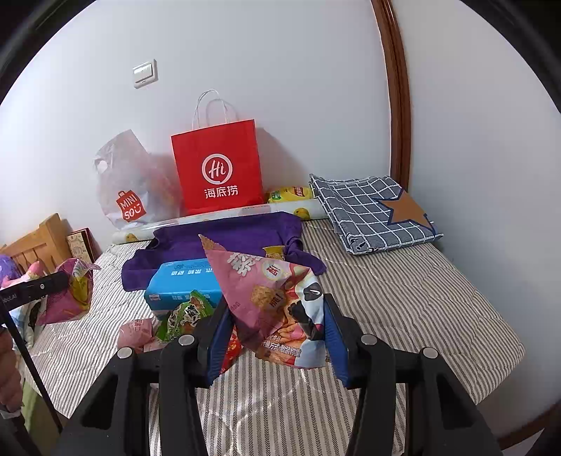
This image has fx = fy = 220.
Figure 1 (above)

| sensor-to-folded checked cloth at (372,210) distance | 20 inches. |
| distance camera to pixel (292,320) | 4 inches. |
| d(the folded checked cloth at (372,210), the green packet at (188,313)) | 18 inches. |
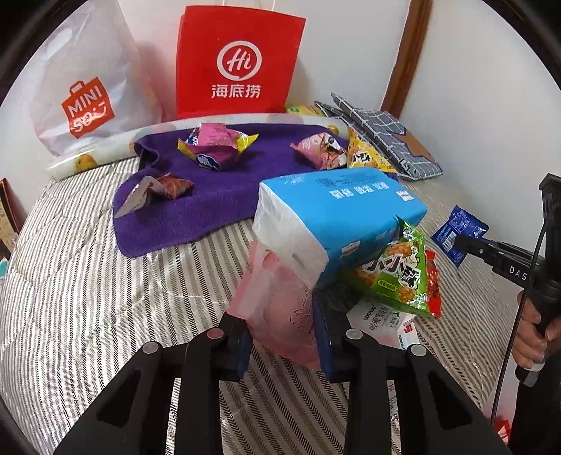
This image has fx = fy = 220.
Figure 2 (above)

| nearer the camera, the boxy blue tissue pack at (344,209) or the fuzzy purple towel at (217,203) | The boxy blue tissue pack. |
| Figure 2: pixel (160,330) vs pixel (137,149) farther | Pixel (137,149). |
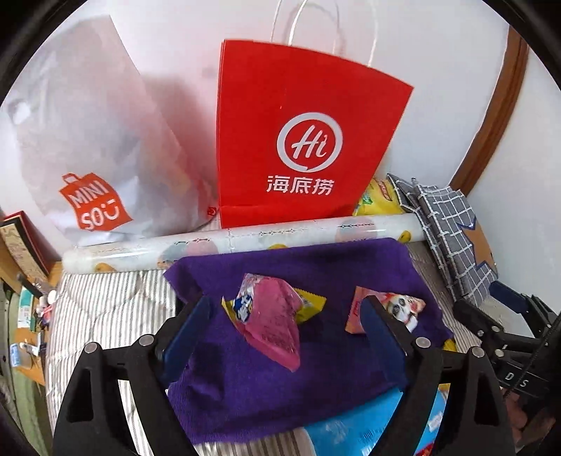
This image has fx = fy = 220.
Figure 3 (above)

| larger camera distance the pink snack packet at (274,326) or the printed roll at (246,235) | The printed roll. |
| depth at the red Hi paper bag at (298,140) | 10 inches. |
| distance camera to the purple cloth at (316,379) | 8 inches. |
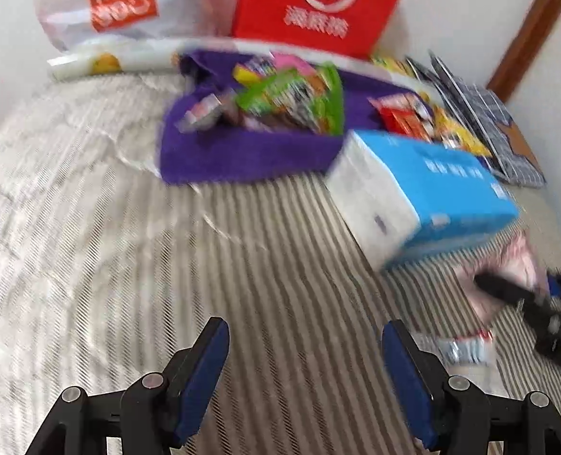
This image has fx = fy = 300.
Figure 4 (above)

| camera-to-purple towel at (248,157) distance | 8 inches. |
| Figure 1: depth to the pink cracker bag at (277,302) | 4 inches. |
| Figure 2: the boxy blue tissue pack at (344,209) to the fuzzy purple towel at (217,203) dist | 4 inches. |
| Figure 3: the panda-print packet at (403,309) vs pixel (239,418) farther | The panda-print packet at (403,309). |
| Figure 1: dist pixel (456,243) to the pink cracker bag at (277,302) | 22 inches. |
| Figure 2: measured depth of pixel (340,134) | 18 inches. |
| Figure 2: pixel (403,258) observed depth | 5 inches. |
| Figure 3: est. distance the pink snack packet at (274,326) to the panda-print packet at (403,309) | 6 inches. |
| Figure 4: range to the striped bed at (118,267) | 6 inches. |
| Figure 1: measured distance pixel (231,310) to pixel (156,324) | 10 inches. |
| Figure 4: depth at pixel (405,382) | 3 inches. |
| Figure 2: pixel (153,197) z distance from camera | 6 inches. |
